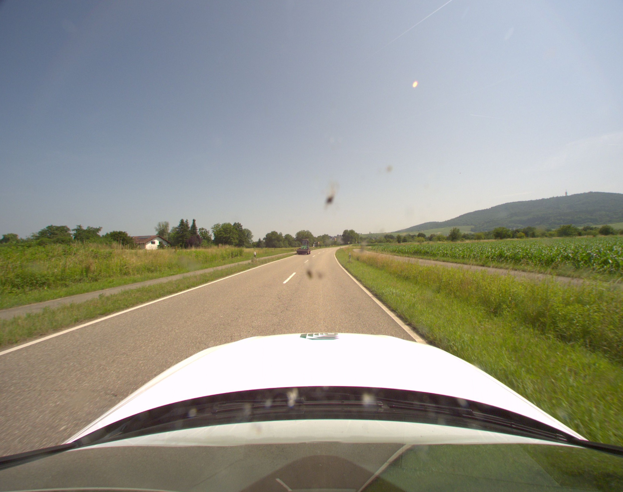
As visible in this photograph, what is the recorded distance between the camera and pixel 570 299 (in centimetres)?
383

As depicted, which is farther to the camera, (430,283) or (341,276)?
(341,276)

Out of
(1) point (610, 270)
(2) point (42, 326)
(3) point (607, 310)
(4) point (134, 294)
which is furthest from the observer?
(1) point (610, 270)

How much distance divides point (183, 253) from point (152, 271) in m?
5.46

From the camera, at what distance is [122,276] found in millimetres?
12755

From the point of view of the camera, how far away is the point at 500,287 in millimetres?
5118

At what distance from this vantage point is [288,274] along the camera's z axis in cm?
1295

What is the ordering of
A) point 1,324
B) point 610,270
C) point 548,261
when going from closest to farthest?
point 1,324 → point 610,270 → point 548,261

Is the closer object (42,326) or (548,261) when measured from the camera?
(42,326)

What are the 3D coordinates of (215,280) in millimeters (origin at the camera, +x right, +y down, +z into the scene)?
(-4459, 1592, 10362)

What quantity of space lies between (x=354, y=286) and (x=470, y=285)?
394cm

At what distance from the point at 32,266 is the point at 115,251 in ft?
13.3

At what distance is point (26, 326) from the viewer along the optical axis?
3.99m

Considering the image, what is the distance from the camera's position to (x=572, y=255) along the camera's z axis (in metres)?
11.1

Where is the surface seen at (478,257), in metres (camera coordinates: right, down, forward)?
(11.96, 0.92, 17.10)

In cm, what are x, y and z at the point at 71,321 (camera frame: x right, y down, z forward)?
(-475, 146, 452)

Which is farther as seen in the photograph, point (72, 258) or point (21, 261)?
point (72, 258)

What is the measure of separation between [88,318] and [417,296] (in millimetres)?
7664

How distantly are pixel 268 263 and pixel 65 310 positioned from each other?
573 inches

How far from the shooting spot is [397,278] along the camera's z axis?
999 centimetres

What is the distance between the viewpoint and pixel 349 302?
648 cm

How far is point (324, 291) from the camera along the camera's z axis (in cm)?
814

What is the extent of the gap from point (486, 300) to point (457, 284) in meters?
1.35
